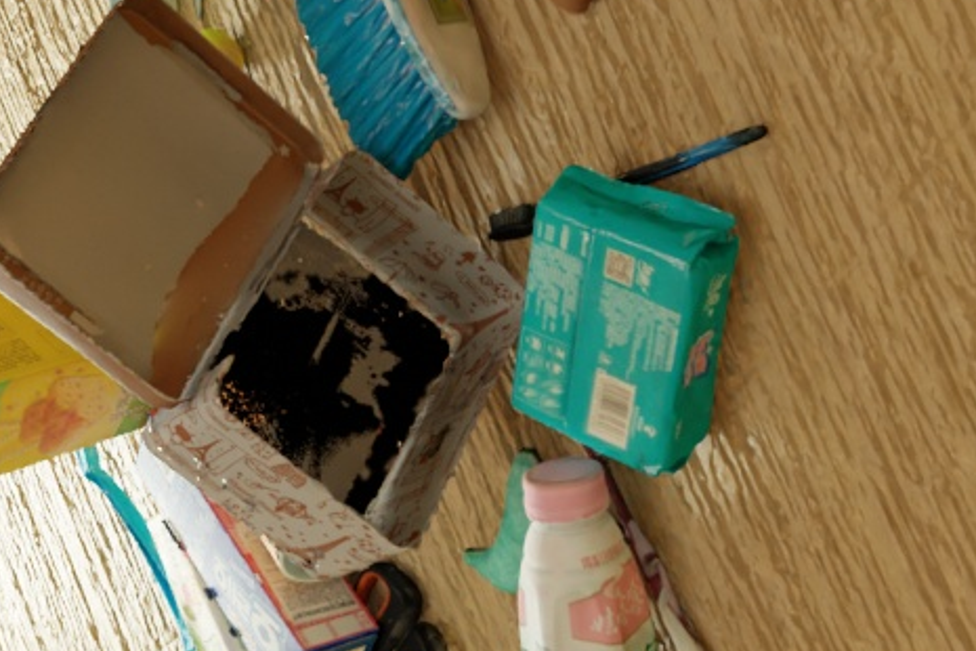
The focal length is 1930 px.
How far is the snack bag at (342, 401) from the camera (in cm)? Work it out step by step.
Edge pixels: (341, 300), (362, 434)
Physical size across the view ~ 7.8 cm
Size in pixels = sqrt((362 - 341)**2 + (434 - 300)**2) = 136 px
Distance from the camera = focal length * physical size / size in pixels = 1930 * 7.8 / 136 = 110.7 cm
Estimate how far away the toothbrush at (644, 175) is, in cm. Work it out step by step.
Edge pixels: (488, 229), (769, 132)
Physical size across the view ~ 14.0 cm
Size in pixels = sqrt((769 - 488)**2 + (229 - 132)**2) = 297 px
Distance from the camera = focal length * physical size / size in pixels = 1930 * 14.0 / 297 = 91.0 cm
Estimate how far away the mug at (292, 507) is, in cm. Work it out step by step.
Edge pixels: (252, 455), (333, 581)
Physical size across the view ~ 8.8 cm
Size in pixels = sqrt((333 - 252)**2 + (581 - 455)**2) = 150 px
Distance from the camera = focal length * physical size / size in pixels = 1930 * 8.8 / 150 = 113.2 cm
